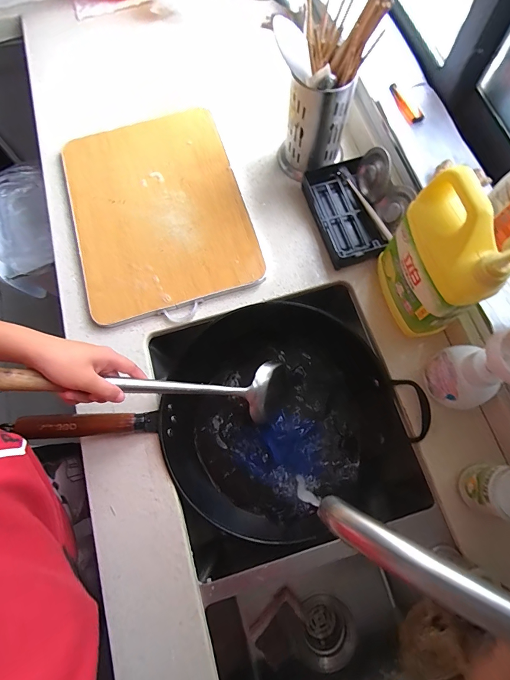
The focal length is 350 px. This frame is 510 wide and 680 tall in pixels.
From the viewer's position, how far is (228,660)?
25.88 inches

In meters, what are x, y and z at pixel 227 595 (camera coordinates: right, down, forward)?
(-0.037, 0.347, 0.478)

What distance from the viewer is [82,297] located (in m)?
0.595

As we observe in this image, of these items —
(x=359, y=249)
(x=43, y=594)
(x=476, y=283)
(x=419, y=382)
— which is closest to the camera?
(x=43, y=594)

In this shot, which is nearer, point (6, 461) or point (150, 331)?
point (6, 461)

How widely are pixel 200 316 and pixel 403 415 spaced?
0.351m

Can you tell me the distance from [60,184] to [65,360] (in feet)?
1.475

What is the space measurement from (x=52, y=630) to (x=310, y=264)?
545 mm

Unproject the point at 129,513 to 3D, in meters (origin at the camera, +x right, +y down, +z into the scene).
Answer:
(-0.175, 0.242, 0.493)

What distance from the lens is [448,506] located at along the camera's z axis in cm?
48.9

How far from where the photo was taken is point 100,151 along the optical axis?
0.679 metres

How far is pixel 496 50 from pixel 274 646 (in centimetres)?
99.9

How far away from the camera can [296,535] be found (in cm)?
50.9

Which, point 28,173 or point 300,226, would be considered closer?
point 300,226

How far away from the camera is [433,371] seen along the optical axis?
0.509 metres

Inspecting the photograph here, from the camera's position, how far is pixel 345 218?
24.57 inches

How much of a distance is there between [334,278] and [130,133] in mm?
488

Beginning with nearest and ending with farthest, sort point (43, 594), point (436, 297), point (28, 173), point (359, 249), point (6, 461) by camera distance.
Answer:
point (43, 594) → point (6, 461) → point (436, 297) → point (359, 249) → point (28, 173)

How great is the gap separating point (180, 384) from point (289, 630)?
47.0 centimetres

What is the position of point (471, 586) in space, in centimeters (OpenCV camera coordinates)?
(12.2, 13.9, 19.9)

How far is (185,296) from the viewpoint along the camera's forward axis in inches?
22.61

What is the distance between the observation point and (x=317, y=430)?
1.904 feet

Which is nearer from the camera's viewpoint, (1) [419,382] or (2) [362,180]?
(1) [419,382]
